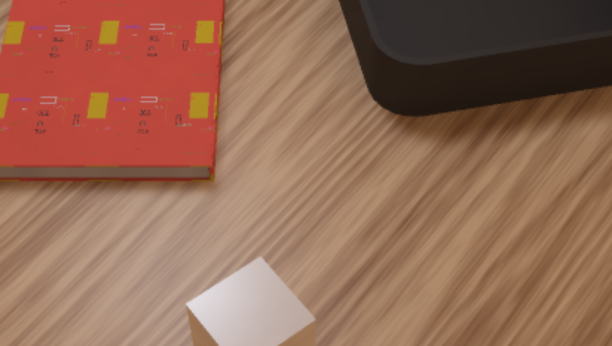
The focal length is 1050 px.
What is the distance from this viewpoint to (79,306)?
1.812ft

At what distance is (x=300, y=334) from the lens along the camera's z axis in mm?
499

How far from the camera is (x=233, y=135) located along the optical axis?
622mm

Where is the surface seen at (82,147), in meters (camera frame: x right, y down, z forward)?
(-0.128, -0.015, 0.598)

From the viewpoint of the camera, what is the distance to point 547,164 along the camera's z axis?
0.610 metres

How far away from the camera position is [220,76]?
65.0 centimetres

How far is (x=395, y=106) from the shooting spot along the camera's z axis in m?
0.627

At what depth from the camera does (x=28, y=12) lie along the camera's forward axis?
66.4 cm

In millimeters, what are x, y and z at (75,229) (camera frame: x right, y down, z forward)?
(-129, 31, 582)

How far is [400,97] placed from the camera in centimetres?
62.0

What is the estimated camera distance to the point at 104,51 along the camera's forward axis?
2.112 ft
